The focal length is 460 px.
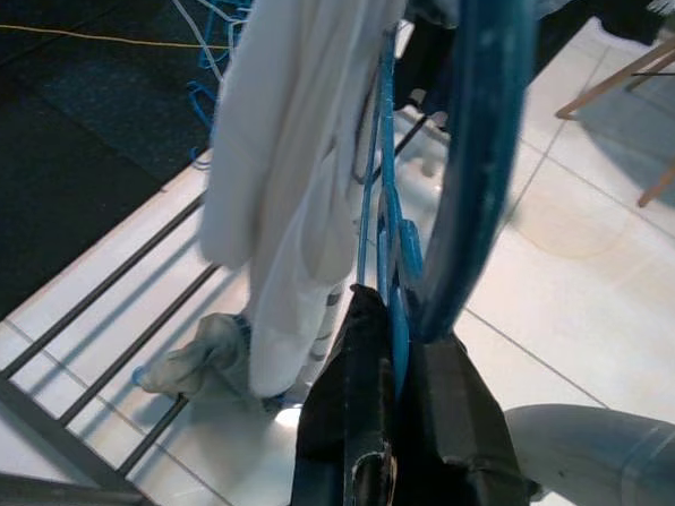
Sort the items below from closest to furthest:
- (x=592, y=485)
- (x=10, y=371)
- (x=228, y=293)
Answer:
(x=592, y=485)
(x=10, y=371)
(x=228, y=293)

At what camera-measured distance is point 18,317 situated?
0.800 m

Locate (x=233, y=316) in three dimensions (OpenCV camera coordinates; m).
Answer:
(-0.171, 0.104, 0.757)

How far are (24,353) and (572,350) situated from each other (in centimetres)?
105.5

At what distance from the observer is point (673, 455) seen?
32.1 cm

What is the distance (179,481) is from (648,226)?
4.309 feet

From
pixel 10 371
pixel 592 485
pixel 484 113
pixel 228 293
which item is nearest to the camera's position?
pixel 484 113

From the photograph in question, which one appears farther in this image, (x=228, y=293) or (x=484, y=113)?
(x=228, y=293)

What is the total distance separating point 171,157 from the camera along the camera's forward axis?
3.293 ft

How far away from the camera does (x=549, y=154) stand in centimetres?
132.4

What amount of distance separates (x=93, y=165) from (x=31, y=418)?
53.2 centimetres

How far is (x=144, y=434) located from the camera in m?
0.757

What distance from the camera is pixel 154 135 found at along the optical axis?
1.021 metres

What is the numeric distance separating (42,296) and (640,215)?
1468 mm

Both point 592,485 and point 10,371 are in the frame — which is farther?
point 10,371

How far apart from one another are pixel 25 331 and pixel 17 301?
56 mm

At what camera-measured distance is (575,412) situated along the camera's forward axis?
0.425 metres

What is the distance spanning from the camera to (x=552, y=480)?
1.387 ft

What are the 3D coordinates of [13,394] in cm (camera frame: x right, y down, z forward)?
(-44.9, 19.6, 63.3)

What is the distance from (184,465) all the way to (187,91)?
822 mm

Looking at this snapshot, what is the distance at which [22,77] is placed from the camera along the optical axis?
1.016 m

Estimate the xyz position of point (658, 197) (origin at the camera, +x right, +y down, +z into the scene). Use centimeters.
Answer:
(93.2, -16.1, 133.6)

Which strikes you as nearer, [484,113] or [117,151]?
[484,113]
